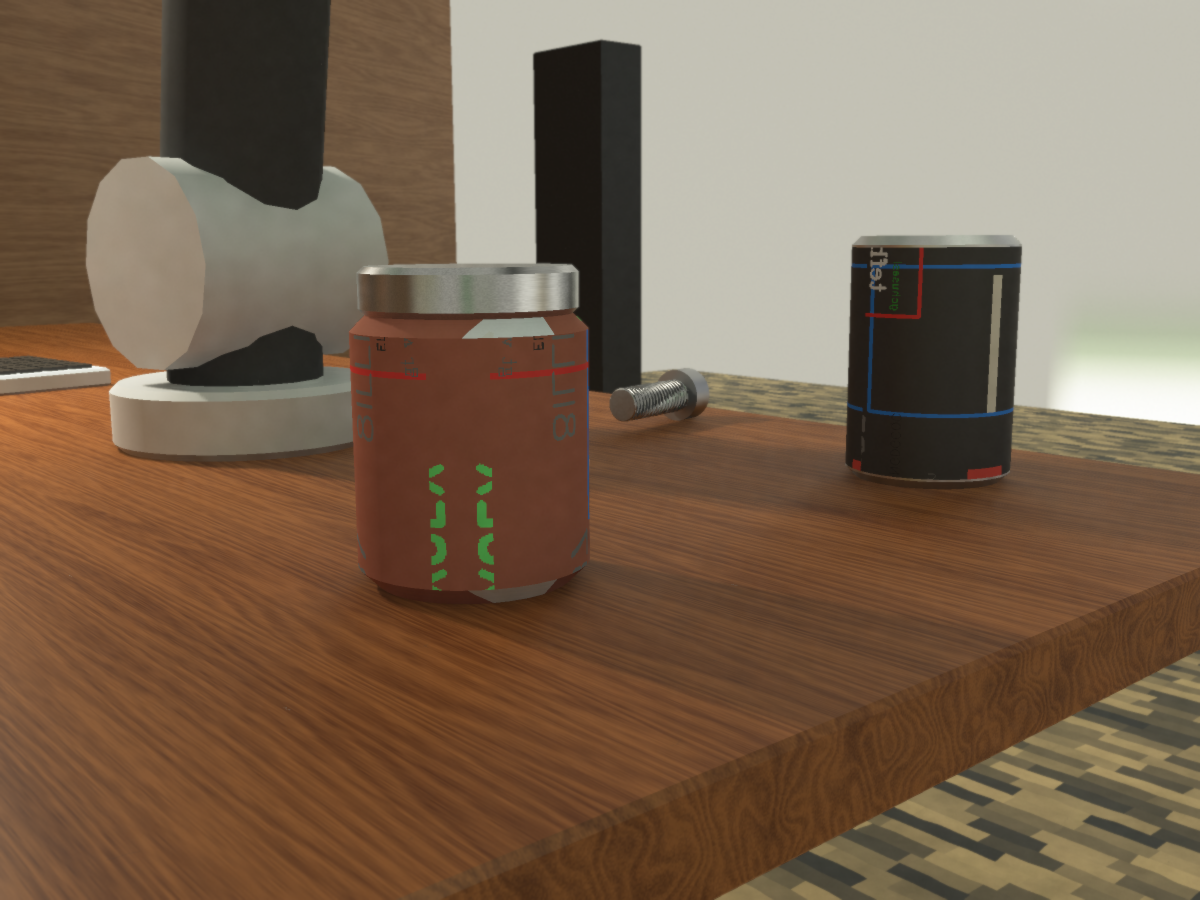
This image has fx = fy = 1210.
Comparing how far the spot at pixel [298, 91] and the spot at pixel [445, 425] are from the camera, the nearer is the spot at pixel [445, 425].
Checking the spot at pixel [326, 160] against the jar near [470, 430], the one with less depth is the jar near [470, 430].
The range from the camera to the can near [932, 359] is 51.9 cm.
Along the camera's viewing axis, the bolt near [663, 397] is 71.0 cm out.
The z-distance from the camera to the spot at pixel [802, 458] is 60.8 cm.
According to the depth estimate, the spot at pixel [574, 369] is 36.9 cm from the camera.
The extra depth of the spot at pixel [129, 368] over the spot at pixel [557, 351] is 70.2 cm.
